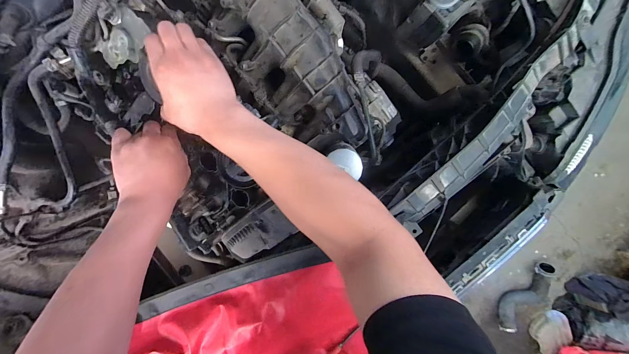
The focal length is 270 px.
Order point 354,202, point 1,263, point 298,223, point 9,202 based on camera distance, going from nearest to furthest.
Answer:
1. point 354,202
2. point 298,223
3. point 9,202
4. point 1,263

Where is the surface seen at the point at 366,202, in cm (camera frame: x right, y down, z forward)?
(5.8, 2.8, 29.9)

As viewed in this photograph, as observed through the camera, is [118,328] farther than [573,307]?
No

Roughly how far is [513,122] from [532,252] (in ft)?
4.09

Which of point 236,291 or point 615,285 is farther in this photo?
point 615,285

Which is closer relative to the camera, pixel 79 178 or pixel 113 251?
pixel 113 251

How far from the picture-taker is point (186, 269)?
75.8 centimetres

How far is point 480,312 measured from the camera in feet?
4.58

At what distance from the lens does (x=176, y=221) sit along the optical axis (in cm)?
45.9

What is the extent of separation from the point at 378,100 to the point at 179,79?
1.337ft

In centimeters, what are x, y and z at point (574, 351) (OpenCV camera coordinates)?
(127.8, 85.7, 132.0)

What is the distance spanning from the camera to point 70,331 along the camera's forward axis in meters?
0.27

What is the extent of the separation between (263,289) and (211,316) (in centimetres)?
11.2

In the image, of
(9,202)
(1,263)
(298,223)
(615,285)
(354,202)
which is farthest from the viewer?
(615,285)

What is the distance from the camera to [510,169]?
25.29 inches

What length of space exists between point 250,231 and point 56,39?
1.497 feet

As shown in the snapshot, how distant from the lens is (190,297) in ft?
1.82

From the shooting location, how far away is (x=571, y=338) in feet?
4.51

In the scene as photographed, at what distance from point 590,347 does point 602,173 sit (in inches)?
34.56

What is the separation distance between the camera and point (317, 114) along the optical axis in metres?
0.50

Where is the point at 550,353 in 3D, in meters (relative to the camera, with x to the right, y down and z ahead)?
(1.207, 0.905, 1.377)

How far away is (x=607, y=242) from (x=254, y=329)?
184.5 centimetres

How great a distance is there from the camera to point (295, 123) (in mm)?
559
